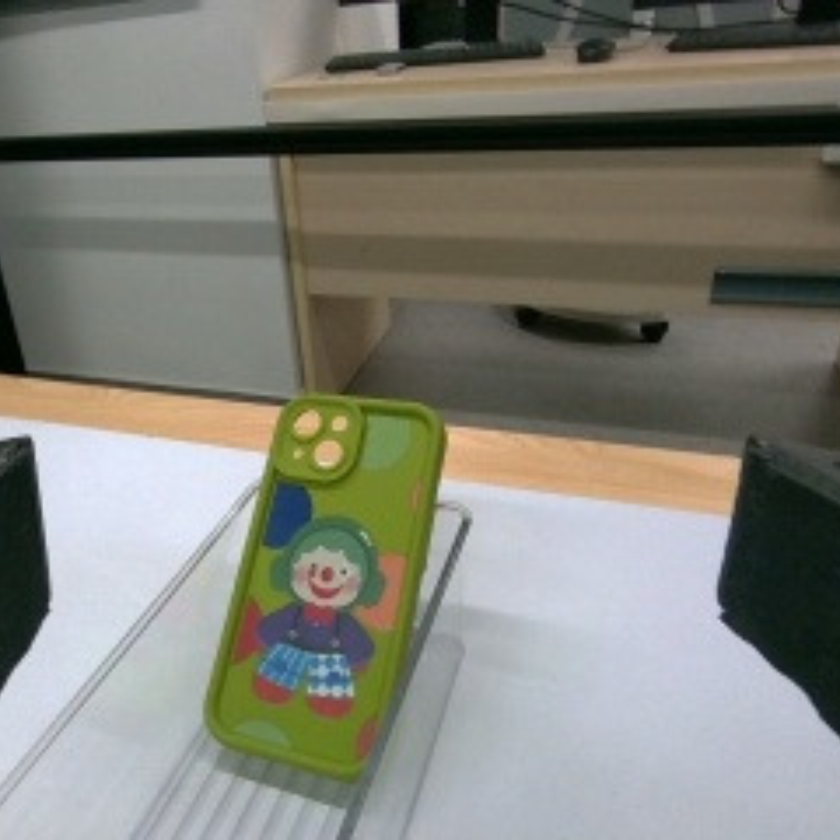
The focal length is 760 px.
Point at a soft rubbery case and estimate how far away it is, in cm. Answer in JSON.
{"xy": [320, 621], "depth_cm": 30.0}
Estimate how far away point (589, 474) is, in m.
0.477
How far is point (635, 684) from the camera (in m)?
0.314
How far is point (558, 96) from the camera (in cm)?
122.9
